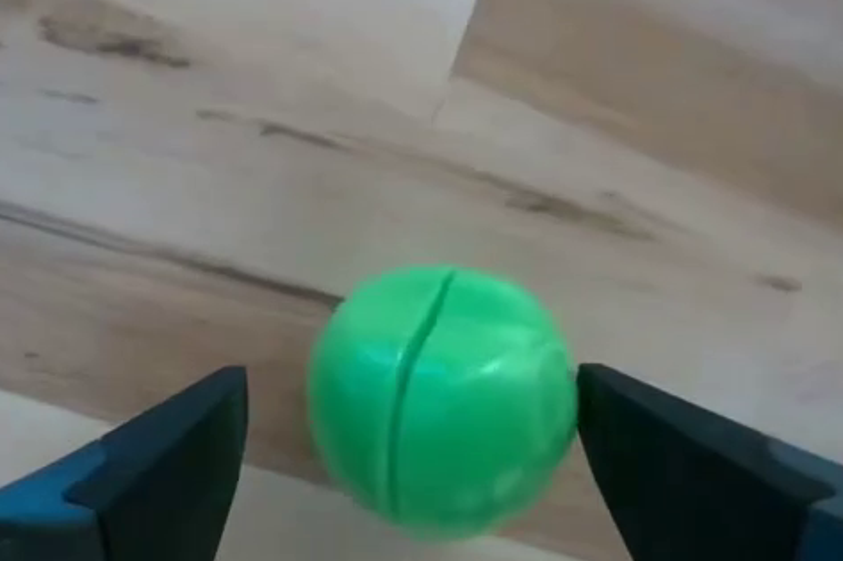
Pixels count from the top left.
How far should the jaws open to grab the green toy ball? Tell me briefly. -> 4.7 centimeters or so.
